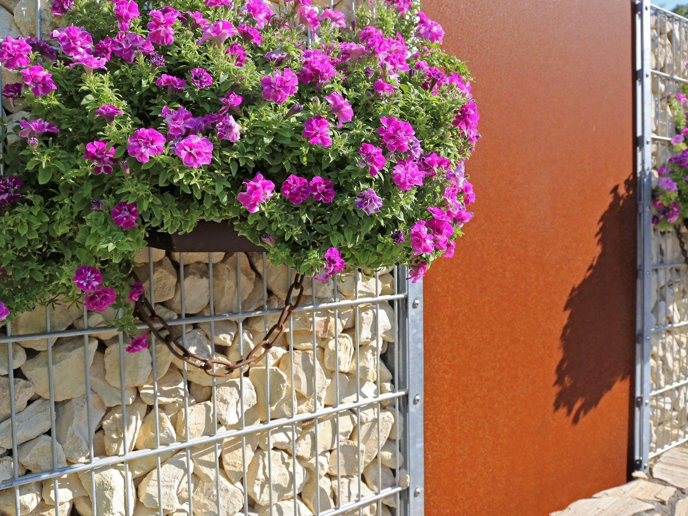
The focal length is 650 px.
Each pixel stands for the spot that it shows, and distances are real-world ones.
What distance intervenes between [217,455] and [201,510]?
0.17 meters

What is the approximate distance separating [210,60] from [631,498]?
9.11 ft

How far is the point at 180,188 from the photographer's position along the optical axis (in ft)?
4.58

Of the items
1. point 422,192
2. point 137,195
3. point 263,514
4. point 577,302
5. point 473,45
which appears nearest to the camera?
point 137,195

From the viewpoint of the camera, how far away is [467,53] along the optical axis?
2.60 meters

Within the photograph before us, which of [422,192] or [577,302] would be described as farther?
[577,302]

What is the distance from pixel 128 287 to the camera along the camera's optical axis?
1.67m

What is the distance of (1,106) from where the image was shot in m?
1.59

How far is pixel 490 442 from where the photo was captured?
2.76 meters

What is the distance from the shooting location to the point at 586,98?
10.3 ft

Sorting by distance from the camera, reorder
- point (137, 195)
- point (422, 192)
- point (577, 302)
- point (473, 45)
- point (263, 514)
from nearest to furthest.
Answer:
point (137, 195) < point (422, 192) < point (263, 514) < point (473, 45) < point (577, 302)

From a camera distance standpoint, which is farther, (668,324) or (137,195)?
(668,324)

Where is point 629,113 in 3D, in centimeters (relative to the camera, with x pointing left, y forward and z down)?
(-150, 337, -76)

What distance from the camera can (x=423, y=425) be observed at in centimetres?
245

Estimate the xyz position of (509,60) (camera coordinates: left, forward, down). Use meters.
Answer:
(-0.71, 2.77, -0.85)

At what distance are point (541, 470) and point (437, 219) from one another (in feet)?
5.99

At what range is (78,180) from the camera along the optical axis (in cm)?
143

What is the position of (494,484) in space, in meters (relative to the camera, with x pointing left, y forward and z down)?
(-0.65, 2.78, 0.97)

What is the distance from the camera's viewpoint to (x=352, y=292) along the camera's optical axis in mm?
2259

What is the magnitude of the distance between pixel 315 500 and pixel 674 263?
2.49 metres

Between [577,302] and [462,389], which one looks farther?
[577,302]

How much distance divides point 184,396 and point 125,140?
0.84 meters

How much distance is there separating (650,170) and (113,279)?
2.96 m
